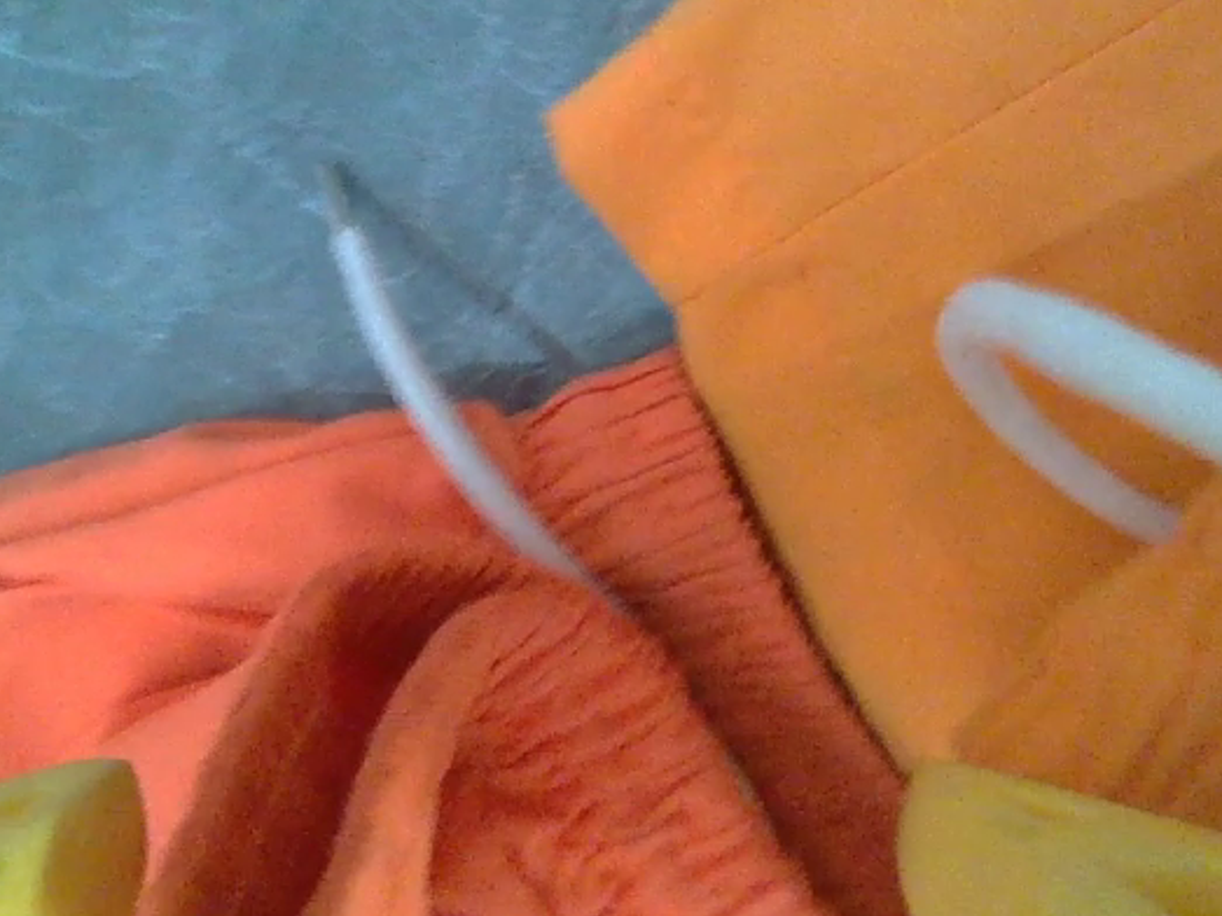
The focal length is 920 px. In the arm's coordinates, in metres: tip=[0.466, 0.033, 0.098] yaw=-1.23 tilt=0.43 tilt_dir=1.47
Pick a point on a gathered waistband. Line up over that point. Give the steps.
Gathered waistband: pixel (632, 797)
Going straight down, the gripper lands at: (651, 614)
Error right in the picture ~ 0.000 m
Error up in the picture ~ -0.028 m
Picture right, in the arm's axes = (cos(yaw), sin(yaw)) = (cos(-1.23), sin(-1.23)) = (0.334, -0.942)
Picture up, in the arm's axes = (-sin(yaw), cos(yaw)) = (0.942, 0.334)
Move = error right * picture right + error up * picture up = 0.000 * (0.334, -0.942) + (-0.028) * (0.942, 0.334) = (-0.026, -0.009) m
New position = tip + move = (0.466, 0.033) + (-0.026, -0.009) = (0.440, 0.024) m
Distance to move = sqrt((-0.026)**2 + (-0.009)**2) = 0.028 m
Lined up before moving (within 0.02 m)? 0.028 >= 0.02, so no
